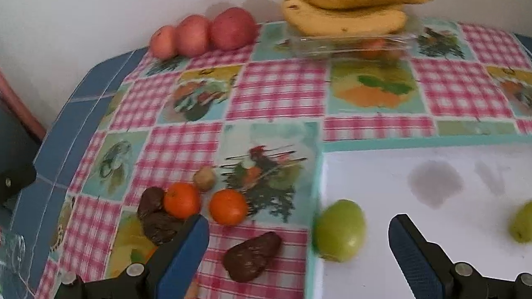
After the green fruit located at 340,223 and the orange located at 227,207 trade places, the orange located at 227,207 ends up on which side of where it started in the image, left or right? right
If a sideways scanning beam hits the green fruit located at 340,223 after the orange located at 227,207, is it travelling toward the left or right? right
